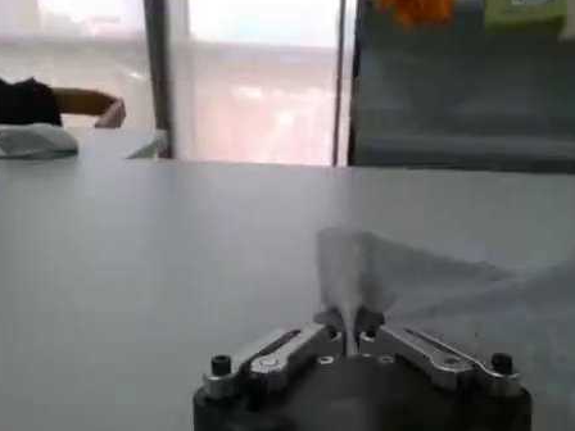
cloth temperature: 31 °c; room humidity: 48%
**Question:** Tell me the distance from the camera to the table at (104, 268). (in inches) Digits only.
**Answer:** 13.1

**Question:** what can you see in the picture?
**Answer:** a gripper, grey cloth, a pale tabletop, windows, part of a wooden chair, something orange hanging up

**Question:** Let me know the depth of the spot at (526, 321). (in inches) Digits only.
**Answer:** 10.2

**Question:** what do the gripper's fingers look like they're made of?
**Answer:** they look like they're made of silvery metal.

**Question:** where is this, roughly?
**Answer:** indoors at a plain table, near bright windows

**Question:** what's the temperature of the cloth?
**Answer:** the cloth is at 31 °c.

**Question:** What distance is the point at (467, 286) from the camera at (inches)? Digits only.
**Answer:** 11.8

